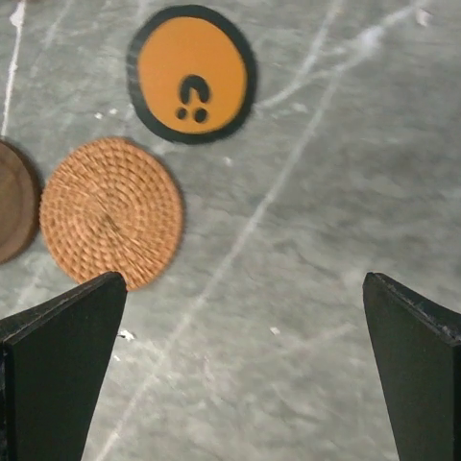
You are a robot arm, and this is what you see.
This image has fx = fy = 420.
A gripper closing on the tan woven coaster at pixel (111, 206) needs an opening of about 9.8 centimetres.
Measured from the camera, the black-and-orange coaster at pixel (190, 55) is 26.0 centimetres away.
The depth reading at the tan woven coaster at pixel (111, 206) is 26.8 centimetres.
